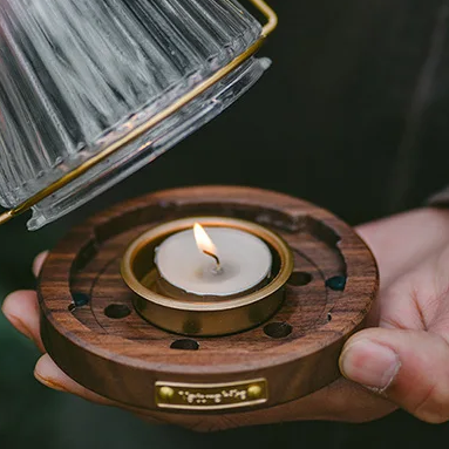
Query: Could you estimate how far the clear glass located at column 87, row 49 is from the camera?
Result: about 45.0 cm
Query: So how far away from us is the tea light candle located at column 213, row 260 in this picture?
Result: about 47.4 cm
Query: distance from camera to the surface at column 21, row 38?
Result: about 45.3 cm
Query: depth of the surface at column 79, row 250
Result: about 48.9 cm
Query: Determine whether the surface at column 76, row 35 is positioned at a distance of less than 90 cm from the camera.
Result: yep
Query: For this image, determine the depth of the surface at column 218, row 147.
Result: about 67.9 cm
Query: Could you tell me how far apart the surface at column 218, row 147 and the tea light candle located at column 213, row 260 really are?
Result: about 20.6 cm
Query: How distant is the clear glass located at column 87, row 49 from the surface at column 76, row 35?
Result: about 0.5 cm
